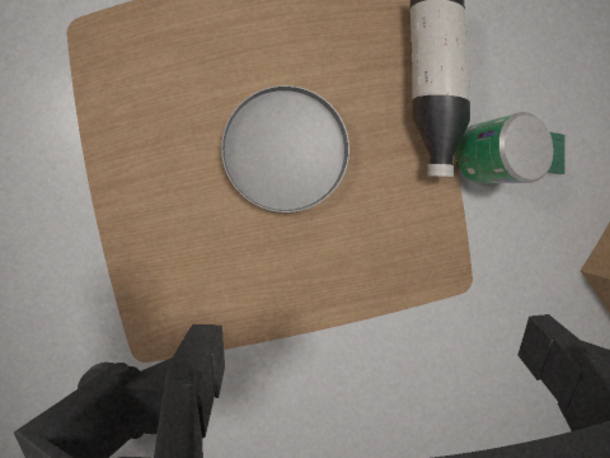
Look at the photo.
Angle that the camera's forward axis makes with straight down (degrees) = 9
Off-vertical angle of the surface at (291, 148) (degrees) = 90
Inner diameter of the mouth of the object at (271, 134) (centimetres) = 13.7
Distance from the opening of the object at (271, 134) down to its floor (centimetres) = 1.7
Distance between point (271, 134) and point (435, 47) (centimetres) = 20.8
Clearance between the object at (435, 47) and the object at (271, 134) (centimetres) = 7.9
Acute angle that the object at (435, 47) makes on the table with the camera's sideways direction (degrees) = 88
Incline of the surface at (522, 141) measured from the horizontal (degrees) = 0
